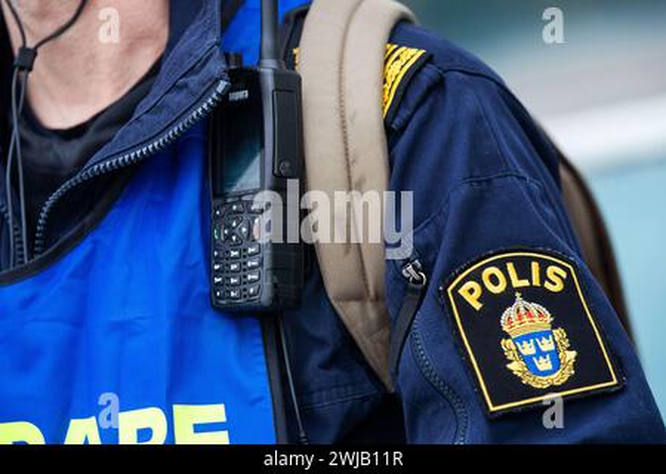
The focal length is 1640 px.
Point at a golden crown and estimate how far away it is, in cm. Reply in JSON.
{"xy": [524, 317], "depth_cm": 88.2}
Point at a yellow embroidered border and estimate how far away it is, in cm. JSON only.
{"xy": [586, 310], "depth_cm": 89.1}
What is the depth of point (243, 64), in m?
0.989
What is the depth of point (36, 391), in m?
0.952
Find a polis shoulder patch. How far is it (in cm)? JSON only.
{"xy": [529, 331], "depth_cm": 87.9}
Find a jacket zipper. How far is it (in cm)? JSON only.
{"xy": [126, 160], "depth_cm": 96.5}
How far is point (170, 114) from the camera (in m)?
0.961
